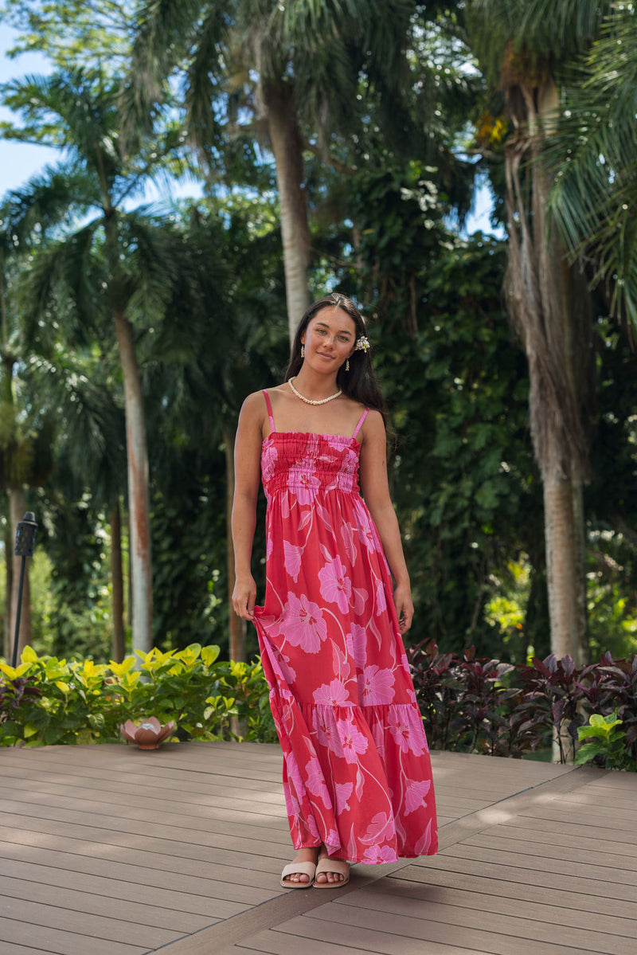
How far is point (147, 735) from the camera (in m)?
4.45
